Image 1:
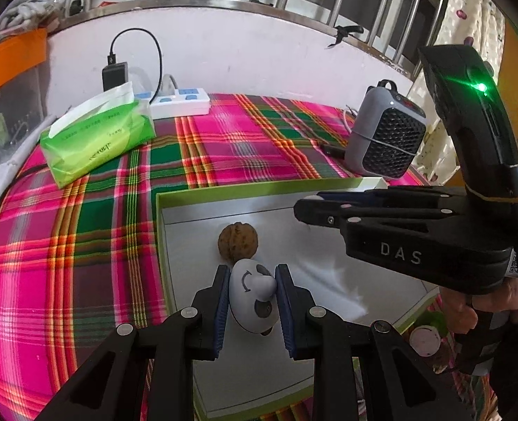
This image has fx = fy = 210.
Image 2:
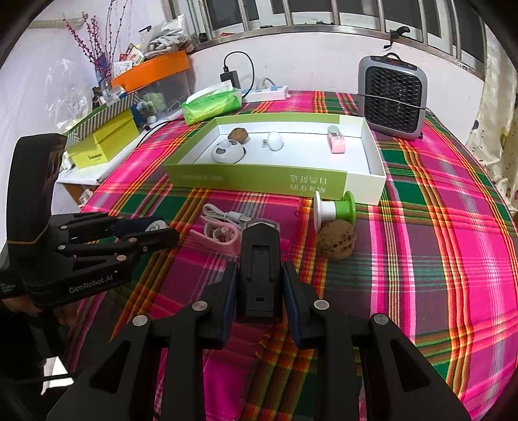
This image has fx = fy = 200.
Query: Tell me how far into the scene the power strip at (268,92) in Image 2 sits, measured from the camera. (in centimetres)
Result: 43.0 cm
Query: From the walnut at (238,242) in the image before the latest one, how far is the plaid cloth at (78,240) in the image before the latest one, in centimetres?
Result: 13.8 cm
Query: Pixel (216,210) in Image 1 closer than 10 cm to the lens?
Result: No
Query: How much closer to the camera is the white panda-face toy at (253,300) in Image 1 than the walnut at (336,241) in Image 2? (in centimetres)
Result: 2.4 cm
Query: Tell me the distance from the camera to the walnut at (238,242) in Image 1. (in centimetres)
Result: 14.2 cm
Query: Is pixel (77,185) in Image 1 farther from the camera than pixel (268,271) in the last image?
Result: Yes
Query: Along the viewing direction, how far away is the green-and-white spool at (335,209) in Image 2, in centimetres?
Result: 14.5 cm
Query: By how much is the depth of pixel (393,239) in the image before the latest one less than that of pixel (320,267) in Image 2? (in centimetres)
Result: 6.7 cm
